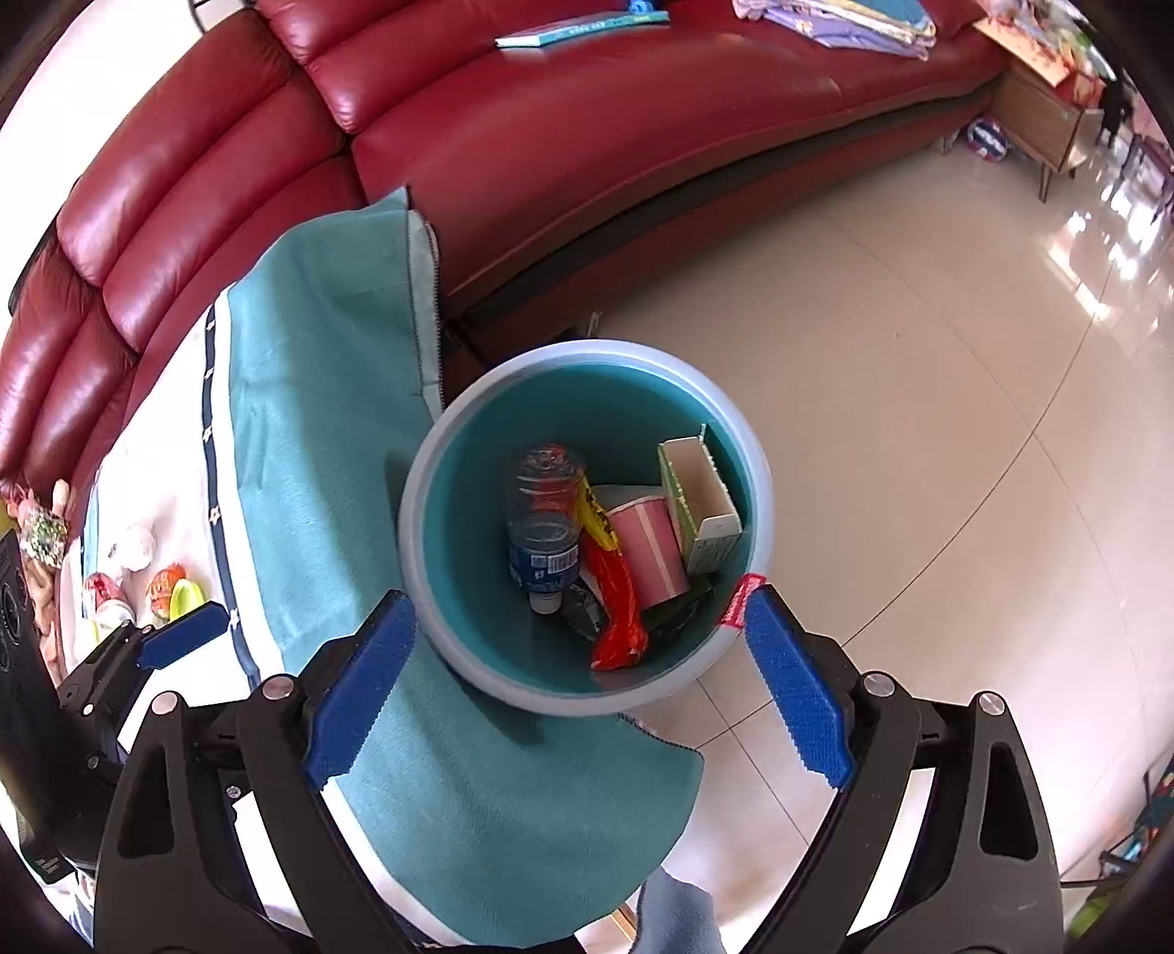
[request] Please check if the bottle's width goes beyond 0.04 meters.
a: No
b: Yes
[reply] b
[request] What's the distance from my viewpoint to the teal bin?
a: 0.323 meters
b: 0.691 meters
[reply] a
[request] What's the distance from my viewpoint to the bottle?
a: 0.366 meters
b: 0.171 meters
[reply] a
